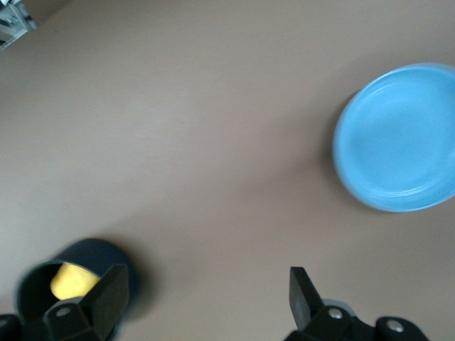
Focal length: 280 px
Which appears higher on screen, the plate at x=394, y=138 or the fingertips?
the plate at x=394, y=138
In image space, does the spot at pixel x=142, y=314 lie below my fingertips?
yes
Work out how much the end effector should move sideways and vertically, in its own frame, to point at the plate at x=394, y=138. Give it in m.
right by 0.252 / up by 0.081
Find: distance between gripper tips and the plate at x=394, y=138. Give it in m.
0.357
